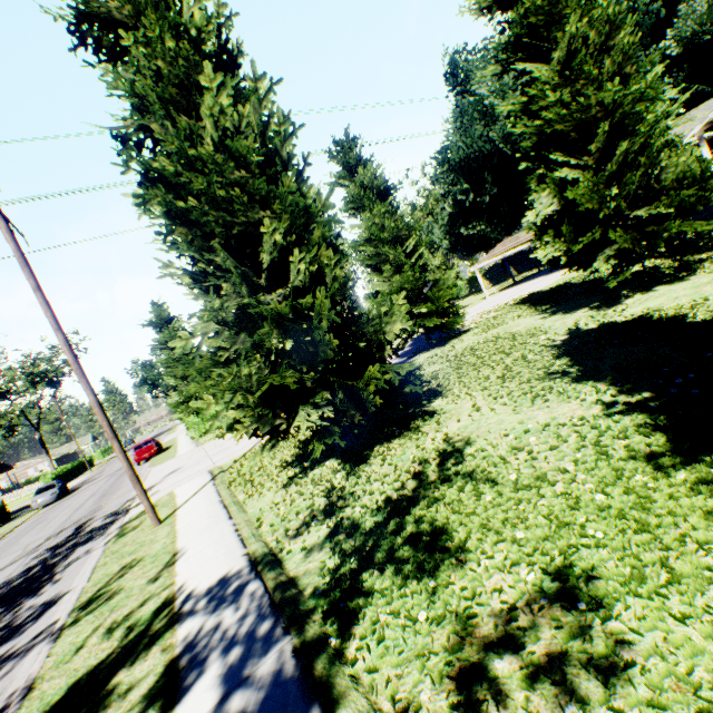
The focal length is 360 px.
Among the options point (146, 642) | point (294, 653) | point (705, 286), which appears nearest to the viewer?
point (294, 653)

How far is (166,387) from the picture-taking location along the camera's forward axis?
5256cm

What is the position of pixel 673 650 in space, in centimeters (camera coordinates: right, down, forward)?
(203, 188, 229)

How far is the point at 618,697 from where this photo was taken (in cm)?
218

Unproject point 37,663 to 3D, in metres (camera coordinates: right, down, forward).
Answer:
(-4.85, 4.66, 5.42)

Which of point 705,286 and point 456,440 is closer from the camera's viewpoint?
point 456,440

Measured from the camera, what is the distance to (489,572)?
3443 millimetres

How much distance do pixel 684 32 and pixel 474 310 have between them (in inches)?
1193

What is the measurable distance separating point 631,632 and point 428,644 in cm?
152

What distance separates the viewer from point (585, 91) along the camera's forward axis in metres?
10.1

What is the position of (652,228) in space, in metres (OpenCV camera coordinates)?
(8.80, -3.80, 10.61)

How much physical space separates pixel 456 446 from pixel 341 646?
12.7ft

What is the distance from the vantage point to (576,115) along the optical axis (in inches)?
396

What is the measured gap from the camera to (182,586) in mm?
5770

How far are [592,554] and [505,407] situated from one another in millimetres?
4292

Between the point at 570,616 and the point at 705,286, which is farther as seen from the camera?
the point at 705,286

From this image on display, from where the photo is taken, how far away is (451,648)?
2.88 metres

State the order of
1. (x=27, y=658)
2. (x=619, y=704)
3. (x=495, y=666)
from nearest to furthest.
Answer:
(x=619, y=704), (x=495, y=666), (x=27, y=658)

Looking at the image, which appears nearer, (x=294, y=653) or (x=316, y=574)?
(x=294, y=653)

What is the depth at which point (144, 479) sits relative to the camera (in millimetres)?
19734

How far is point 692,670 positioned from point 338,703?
2.40 metres

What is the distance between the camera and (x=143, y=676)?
4082mm

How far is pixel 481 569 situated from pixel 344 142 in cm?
2045
